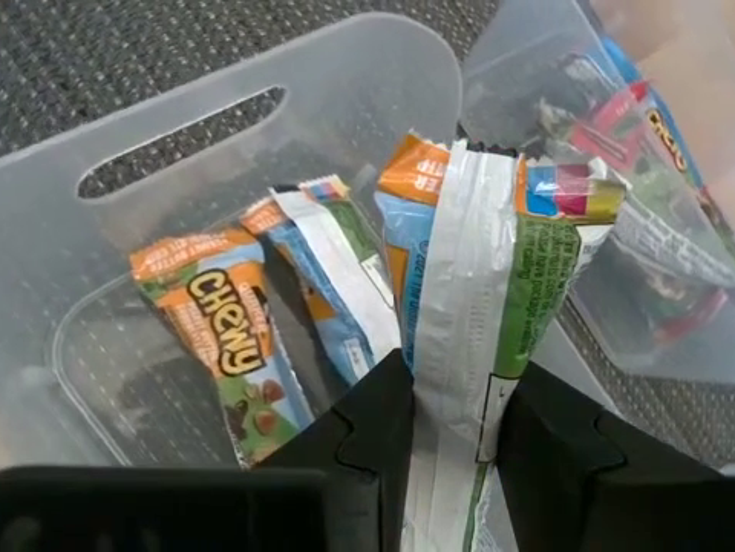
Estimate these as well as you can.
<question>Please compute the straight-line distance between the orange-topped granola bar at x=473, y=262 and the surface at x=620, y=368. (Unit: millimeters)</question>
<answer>207 millimeters or so.</answer>
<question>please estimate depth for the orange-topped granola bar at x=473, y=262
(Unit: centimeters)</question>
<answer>Estimated at 8.0 centimeters.</answer>
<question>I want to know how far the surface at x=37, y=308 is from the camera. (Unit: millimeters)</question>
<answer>Estimated at 158 millimeters.</answer>
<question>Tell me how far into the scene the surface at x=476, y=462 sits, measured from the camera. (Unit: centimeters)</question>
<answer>Roughly 8.9 centimeters.</answer>
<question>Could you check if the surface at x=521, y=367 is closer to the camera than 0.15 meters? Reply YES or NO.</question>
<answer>YES</answer>
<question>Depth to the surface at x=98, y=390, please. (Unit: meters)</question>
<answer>Approximately 0.159 meters.</answer>
